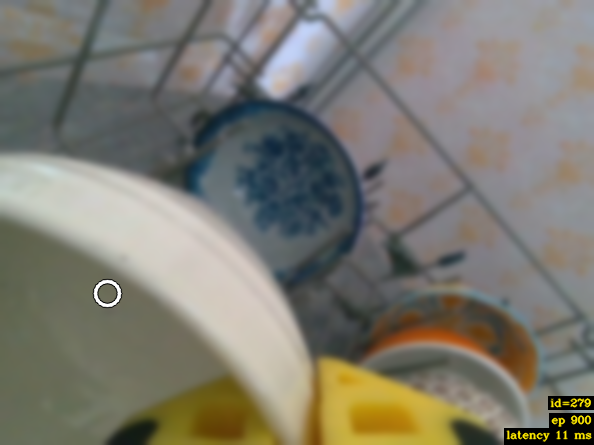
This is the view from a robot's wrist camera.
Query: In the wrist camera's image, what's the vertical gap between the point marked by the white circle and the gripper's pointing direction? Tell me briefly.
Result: Offset is 1.3 cm up.
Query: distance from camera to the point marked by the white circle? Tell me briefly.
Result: 10.2 cm from the camera.
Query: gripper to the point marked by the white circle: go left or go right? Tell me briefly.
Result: It's left for the point marked by the white circle.
